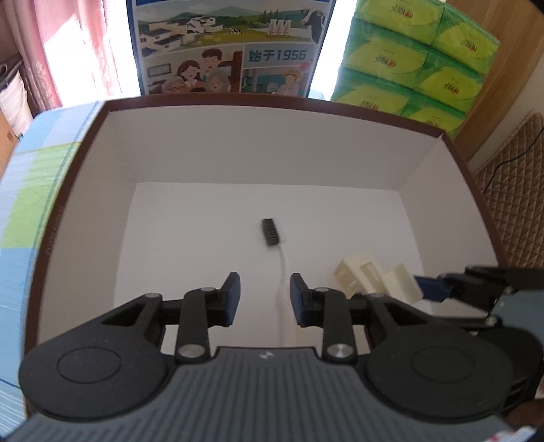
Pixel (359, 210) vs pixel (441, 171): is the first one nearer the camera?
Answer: no
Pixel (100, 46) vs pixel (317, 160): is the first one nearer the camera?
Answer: no
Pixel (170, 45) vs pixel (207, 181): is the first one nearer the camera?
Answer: yes
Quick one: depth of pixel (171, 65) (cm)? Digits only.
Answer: 21.8
